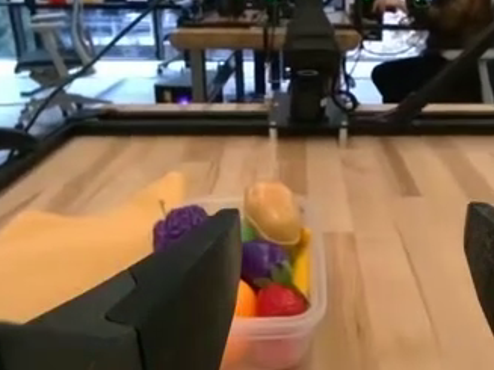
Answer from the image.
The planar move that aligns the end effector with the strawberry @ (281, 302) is 26 millimeters left and 142 millimeters down.
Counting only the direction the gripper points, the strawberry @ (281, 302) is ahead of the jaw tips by 155 millimeters.
